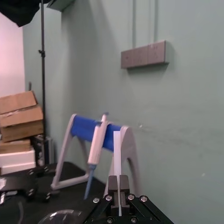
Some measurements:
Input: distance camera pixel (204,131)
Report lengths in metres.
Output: 0.680
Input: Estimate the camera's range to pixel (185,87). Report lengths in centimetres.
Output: 72.3
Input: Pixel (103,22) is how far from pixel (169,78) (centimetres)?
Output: 56.4
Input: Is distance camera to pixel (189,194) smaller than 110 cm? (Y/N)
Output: Y
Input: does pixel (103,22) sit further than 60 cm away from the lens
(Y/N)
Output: Y
